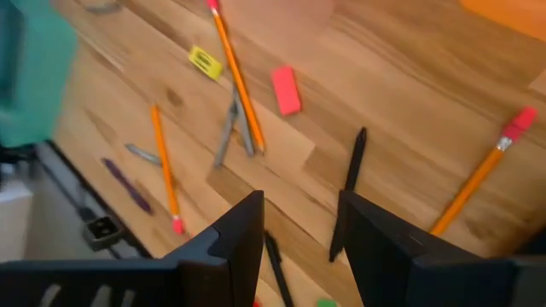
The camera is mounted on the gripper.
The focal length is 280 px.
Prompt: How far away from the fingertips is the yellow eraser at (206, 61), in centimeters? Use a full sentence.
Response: The distance from the fingertips to the yellow eraser at (206, 61) is 28.3 centimeters.

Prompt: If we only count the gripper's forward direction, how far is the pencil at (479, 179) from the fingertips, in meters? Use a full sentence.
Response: The forward distance from the fingertips along the gripper's axis to the pencil at (479, 179) is 0.105 meters.

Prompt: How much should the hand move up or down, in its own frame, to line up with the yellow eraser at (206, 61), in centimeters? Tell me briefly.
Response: It's 4.3 centimeters up.

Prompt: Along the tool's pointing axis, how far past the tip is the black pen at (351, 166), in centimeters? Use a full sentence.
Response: Moving straight along its axis, the tool tip reaches the level of the black pen at (351, 166) after 15.5 centimeters.

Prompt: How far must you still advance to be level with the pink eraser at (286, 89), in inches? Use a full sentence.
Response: The forward distance from the fingertips along the gripper's axis to the pink eraser at (286, 89) is 8.0 inches.

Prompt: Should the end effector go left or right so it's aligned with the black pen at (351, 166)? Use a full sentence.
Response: To reach the black pen at (351, 166), the hand has to go right.

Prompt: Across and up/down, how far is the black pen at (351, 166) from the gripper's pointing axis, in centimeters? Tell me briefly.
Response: Go 6.2 centimeters right and 5.1 centimeters down.

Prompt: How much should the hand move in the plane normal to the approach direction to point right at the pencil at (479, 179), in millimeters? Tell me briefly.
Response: Go 153 millimeters right and 41 millimeters down.

